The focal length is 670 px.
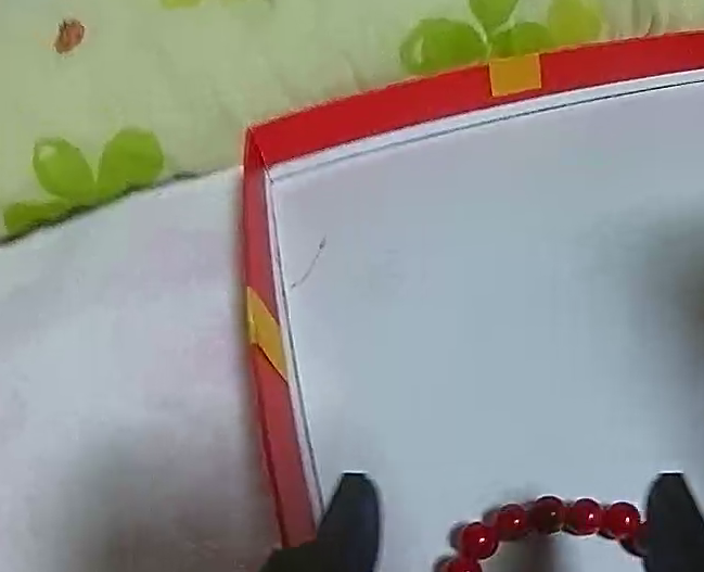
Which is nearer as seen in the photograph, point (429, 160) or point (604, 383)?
point (604, 383)

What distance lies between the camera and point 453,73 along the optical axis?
29.4 centimetres

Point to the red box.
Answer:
[265, 281]

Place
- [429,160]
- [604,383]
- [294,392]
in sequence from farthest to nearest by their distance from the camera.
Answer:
1. [429,160]
2. [294,392]
3. [604,383]

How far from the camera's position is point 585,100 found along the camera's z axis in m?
0.298

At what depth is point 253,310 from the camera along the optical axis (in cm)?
20.1

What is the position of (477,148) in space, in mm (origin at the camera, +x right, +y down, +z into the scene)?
(54, -61, 285)

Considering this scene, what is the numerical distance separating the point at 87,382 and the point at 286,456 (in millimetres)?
116

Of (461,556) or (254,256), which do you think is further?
(254,256)

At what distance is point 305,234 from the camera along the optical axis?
269mm

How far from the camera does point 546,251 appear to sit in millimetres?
231

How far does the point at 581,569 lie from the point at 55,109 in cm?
31.3

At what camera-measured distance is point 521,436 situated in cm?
17.9

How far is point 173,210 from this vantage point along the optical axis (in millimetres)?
321

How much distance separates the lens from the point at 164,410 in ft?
0.747

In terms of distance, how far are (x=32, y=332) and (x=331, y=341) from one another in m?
0.151

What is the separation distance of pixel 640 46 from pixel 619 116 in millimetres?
45

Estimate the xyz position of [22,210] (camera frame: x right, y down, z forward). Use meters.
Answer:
(-0.182, -0.042, 0.329)
